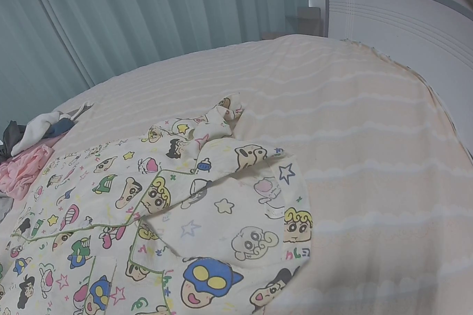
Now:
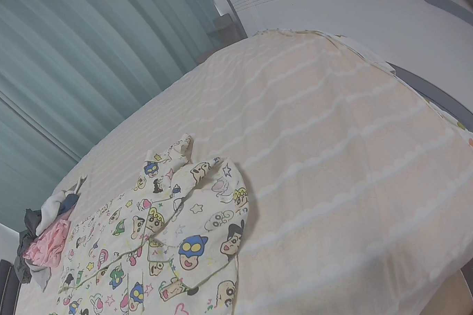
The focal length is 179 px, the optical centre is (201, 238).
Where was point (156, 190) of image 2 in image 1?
[171, 154]
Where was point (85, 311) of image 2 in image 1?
[31, 279]
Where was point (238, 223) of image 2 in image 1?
[292, 268]
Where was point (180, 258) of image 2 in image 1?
[184, 285]
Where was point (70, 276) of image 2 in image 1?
[27, 221]
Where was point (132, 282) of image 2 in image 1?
[98, 272]
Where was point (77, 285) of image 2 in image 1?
[31, 238]
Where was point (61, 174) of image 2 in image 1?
[68, 96]
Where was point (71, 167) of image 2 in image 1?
[82, 90]
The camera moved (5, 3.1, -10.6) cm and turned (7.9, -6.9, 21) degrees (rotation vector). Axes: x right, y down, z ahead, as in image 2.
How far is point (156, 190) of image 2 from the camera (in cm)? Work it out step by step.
In image 1: (171, 154)
Lens distortion: too large to triangulate
Estimated depth ≈ 40.9 cm
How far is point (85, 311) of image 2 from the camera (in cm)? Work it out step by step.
In image 1: (31, 279)
Lens distortion: too large to triangulate
Estimated depth ≈ 35.1 cm
